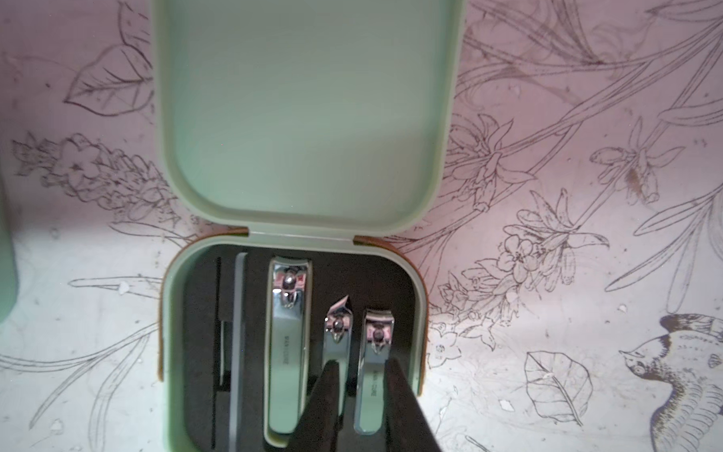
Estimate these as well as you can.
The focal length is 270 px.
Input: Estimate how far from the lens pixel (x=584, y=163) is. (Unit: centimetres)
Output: about 12.9cm
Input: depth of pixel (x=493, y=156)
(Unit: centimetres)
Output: about 12.6cm
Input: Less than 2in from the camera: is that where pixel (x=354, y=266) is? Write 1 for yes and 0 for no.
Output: 0
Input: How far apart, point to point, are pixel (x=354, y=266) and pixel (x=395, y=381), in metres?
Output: about 0.046m
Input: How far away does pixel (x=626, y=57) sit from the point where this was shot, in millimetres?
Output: about 124mm
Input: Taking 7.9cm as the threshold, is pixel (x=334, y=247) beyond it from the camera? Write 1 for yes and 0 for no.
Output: 1
